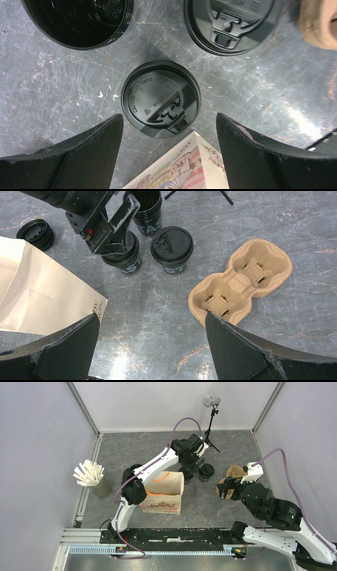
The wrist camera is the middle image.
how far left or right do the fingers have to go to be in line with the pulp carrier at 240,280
Close to 171 millimeters to the right.
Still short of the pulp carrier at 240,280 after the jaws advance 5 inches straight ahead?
yep
